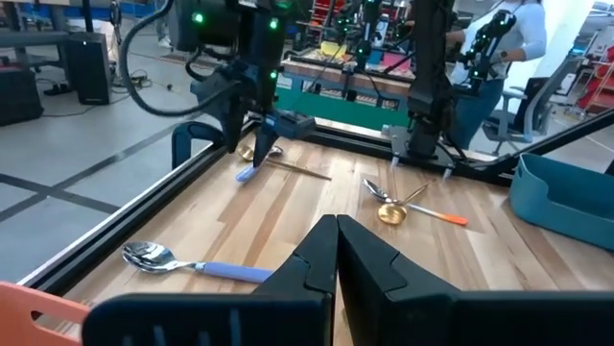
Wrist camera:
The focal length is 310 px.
front-most of the spot at pixel (372, 74), the spot at pixel (415, 299) = spot at pixel (415, 299)
the spot at pixel (204, 221) distance to camera (feet) = 1.3
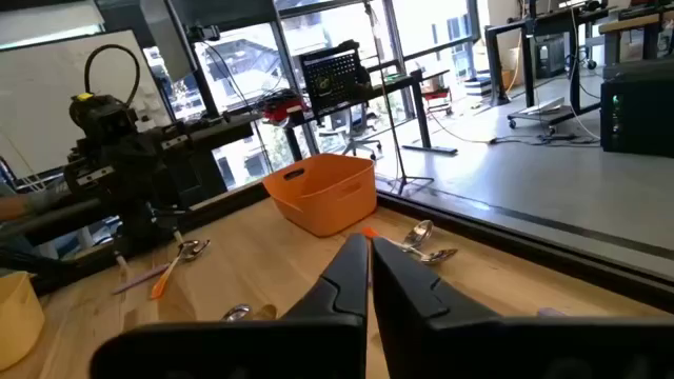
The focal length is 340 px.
front-most of the spot at pixel (575, 80), the spot at pixel (178, 297) = spot at pixel (178, 297)
the spot at pixel (643, 40) distance to camera (feet) = 8.5
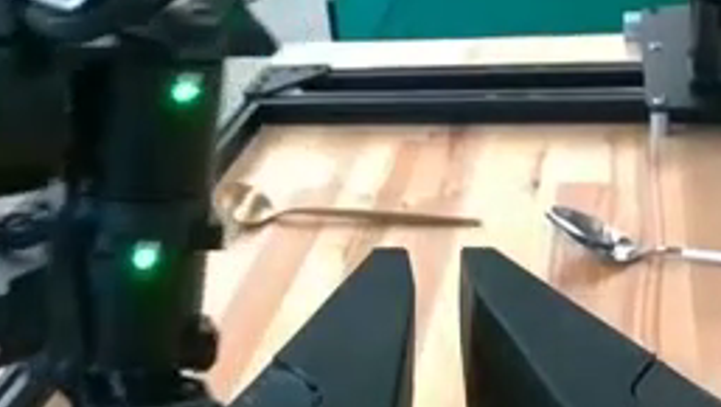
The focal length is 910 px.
front-most of the spot at pixel (517, 214), the spot at pixel (180, 231) = spot at pixel (180, 231)
the spot at pixel (91, 371) distance to camera (feet) = 1.0
